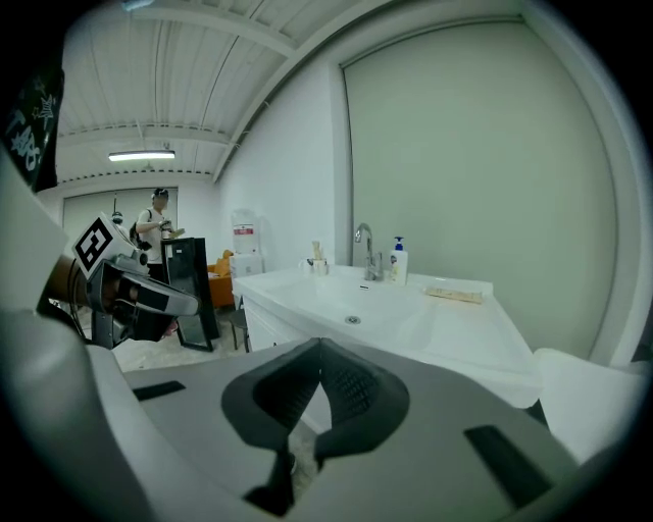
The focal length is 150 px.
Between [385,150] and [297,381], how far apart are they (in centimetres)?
106.7

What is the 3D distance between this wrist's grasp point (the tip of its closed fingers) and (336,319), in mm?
564

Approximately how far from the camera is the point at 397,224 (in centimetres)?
78.6

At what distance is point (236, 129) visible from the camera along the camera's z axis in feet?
5.422

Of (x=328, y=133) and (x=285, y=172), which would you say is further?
(x=285, y=172)

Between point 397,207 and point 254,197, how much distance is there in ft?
5.092

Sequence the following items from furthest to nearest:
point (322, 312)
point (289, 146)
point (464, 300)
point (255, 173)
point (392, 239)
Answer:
point (255, 173) > point (289, 146) > point (392, 239) > point (322, 312) > point (464, 300)

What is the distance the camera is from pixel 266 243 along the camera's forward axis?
4.928 feet

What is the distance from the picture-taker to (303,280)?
80.0 cm

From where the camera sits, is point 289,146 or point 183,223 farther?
point 183,223

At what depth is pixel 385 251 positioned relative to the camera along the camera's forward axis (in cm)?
85.2

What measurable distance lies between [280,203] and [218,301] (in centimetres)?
167.4

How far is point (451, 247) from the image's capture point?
24.18 inches

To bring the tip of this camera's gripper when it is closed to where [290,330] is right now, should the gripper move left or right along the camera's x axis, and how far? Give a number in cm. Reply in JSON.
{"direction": "left", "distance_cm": 10.0}

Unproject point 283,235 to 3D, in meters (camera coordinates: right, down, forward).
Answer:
(-0.353, -0.228, 1.271)

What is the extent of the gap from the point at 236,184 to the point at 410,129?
2470 mm

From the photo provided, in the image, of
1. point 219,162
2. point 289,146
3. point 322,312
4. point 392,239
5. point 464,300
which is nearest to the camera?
point 464,300

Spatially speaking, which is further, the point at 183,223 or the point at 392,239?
the point at 183,223

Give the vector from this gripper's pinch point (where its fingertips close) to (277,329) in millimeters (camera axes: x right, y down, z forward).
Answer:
(-165, 192, 409)

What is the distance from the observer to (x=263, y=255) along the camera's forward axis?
1.571 meters

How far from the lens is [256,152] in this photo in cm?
155.4

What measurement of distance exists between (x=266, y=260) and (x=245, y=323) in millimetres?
697

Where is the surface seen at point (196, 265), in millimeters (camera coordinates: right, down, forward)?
(-1091, 32, 1089)

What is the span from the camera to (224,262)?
8.088ft

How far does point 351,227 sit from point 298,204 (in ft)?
1.416

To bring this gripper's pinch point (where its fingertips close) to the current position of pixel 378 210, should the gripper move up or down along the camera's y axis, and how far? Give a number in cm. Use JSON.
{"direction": "up", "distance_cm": 35.4}

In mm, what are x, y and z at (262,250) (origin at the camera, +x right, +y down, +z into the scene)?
(-663, -124, 1578)
